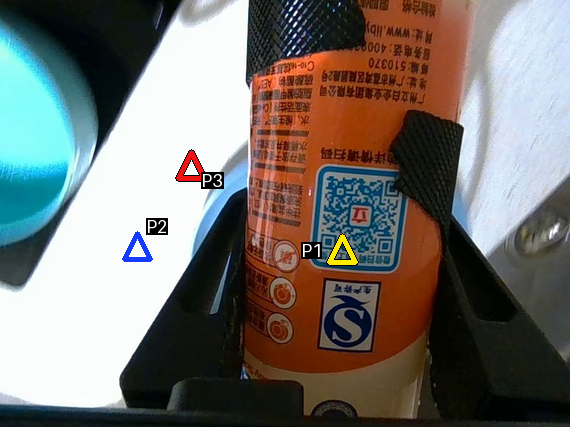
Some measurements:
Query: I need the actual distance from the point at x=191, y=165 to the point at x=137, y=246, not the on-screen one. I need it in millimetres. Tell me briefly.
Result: They're about 75 mm apart.
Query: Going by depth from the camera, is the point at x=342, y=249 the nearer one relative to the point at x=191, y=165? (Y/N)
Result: Y.
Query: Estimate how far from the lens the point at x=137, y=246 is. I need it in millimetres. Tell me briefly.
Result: I'd estimate 275 mm.
